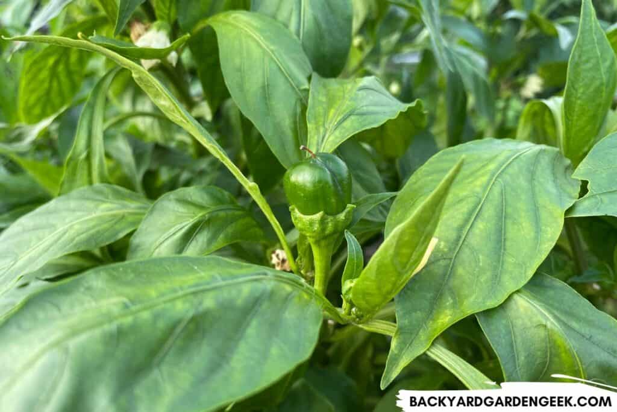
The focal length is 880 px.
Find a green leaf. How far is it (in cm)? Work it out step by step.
Pixel: (178, 119)
Opposite edges: (15, 37), (296, 269)
Span in pixels = √((296 - 15)² + (269 - 37)²) = 364 px
Physical span ≈ 13.6 cm
Distance from the camera = focal length · physical span / span in pixels = 880 · 13.6 / 364 = 32.9 cm
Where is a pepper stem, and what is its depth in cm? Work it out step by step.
Pixel: (322, 262)
Opposite edges: (322, 293), (323, 239)
Span in pixels = √((323 - 322)² + (293 - 239)²) = 54 px
Physical span ≈ 2.1 cm
Distance from the camera = focal length · physical span / span in pixels = 880 · 2.1 / 54 = 34.2 cm
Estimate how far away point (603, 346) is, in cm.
31.8
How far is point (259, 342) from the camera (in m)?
0.272
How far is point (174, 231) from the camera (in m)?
0.367
